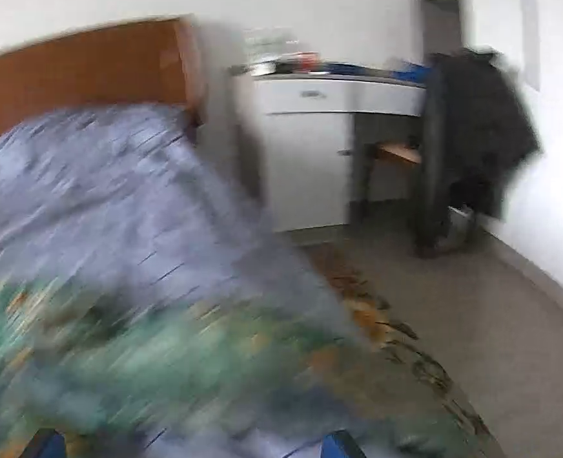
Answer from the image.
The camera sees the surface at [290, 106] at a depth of 65.1 in.
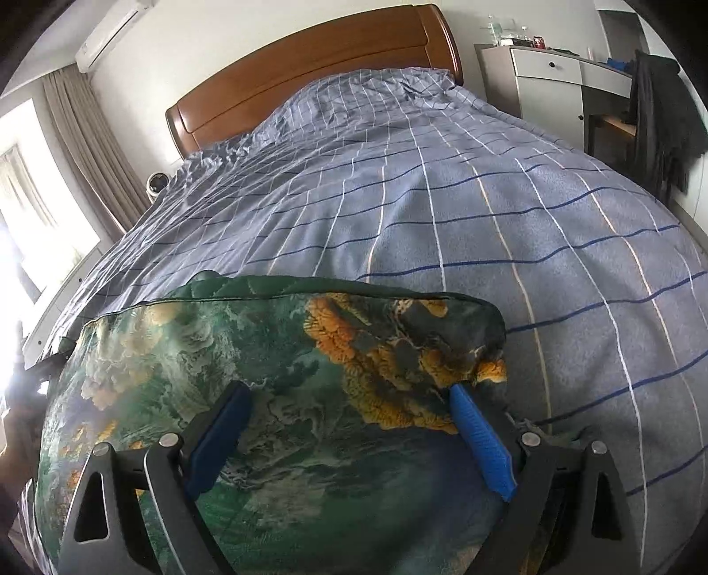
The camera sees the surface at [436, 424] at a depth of 4.0 in.
